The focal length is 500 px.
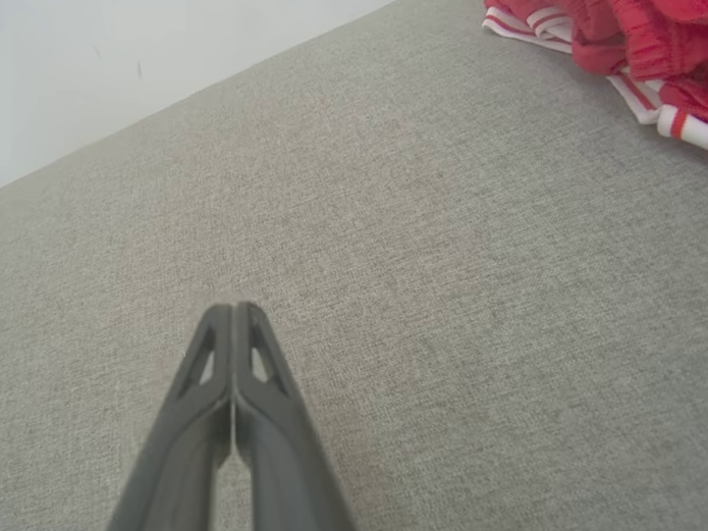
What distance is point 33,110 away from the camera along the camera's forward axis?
1.827 ft

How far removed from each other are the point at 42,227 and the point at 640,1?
33.5cm

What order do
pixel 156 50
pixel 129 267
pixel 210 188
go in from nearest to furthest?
pixel 129 267 → pixel 210 188 → pixel 156 50

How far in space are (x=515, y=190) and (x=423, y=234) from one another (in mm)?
40

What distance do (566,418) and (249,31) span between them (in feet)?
1.826

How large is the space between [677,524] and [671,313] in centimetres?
6.3

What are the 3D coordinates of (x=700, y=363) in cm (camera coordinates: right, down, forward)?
(9.6, 2.8, 15.7)

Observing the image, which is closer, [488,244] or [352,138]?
[488,244]

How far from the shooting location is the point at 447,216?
21.4cm

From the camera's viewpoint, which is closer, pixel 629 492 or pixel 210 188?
pixel 629 492

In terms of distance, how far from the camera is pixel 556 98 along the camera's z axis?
0.250 metres

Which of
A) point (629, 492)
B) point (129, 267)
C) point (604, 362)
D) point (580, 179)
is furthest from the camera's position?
point (129, 267)

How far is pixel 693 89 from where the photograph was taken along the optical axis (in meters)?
0.207

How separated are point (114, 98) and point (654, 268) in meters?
0.590

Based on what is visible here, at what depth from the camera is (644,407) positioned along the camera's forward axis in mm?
152

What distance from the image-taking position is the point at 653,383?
156mm

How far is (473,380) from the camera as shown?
0.166m

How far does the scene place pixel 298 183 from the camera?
25.5 centimetres

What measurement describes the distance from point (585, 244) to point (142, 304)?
0.183 metres

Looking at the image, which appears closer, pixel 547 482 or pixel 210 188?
pixel 547 482

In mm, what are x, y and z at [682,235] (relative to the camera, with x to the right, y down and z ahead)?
(106, -9, 185)

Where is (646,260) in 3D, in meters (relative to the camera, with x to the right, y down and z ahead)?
(0.094, -0.001, 0.182)

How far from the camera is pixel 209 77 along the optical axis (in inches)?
23.31
